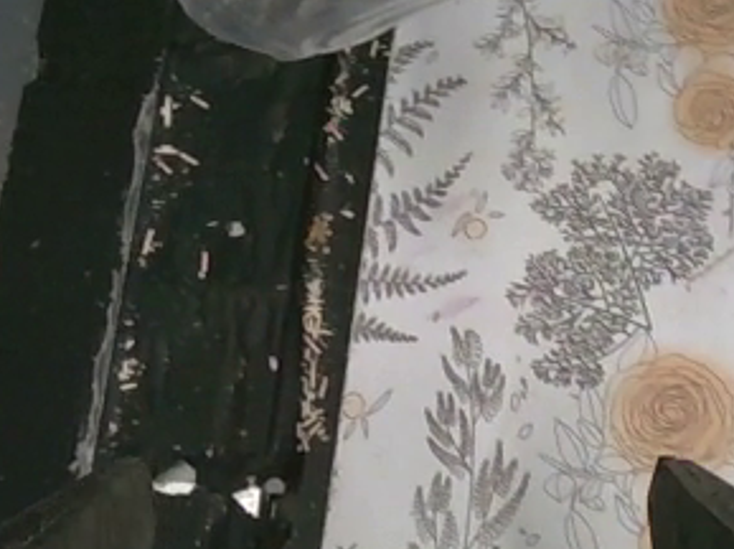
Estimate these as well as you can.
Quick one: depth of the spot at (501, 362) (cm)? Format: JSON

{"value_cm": 32.7}

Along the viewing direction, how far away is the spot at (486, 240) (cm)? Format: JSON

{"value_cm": 34.1}

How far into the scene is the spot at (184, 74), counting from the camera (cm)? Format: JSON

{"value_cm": 39.0}

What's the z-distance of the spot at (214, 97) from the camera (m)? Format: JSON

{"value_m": 0.385}

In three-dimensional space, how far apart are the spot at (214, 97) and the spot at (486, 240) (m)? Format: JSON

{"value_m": 0.120}

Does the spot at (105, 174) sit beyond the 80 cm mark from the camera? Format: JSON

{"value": false}

